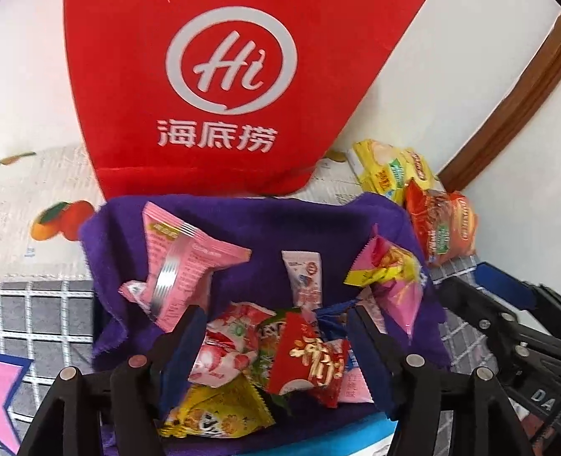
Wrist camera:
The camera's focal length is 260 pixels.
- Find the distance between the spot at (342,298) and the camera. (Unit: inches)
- Approximately 9.9 in
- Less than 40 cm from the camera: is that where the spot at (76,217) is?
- Yes
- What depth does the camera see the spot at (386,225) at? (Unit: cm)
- Approximately 29.2 cm
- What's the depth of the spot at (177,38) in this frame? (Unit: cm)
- Approximately 11.3 cm
